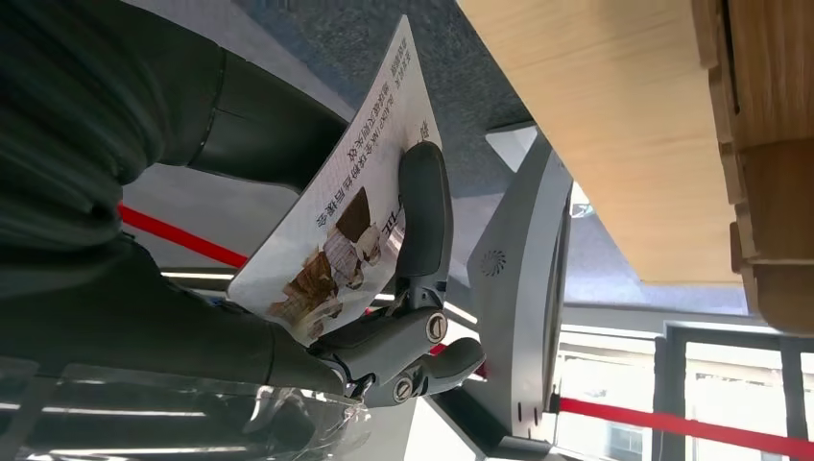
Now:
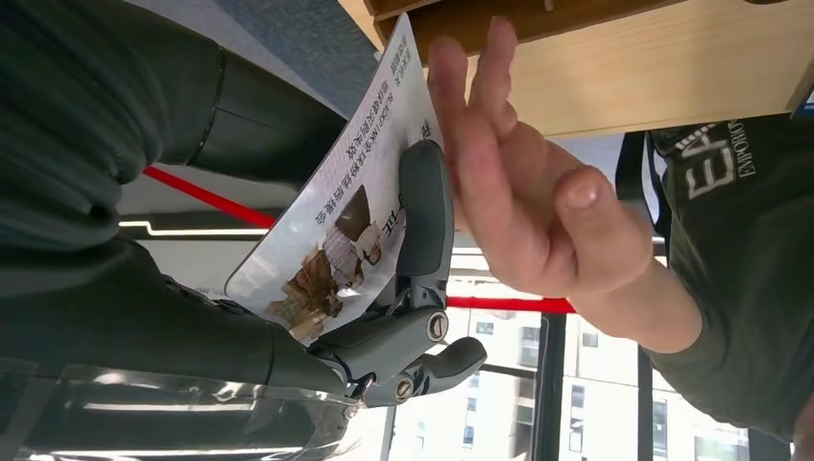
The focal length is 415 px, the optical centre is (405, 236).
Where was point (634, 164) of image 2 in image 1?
out of view
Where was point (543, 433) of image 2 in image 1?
out of view
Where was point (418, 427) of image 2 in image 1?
out of view
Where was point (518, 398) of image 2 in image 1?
out of view
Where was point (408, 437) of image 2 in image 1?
out of view
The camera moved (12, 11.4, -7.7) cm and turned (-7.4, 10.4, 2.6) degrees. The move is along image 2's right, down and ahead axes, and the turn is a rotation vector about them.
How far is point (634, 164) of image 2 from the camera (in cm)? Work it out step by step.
In image 1: out of view, so can't triangulate
Depth ≈ 92.3 cm
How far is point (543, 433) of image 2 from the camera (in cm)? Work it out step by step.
In image 1: out of view, so can't triangulate
Depth ≈ 297.4 cm
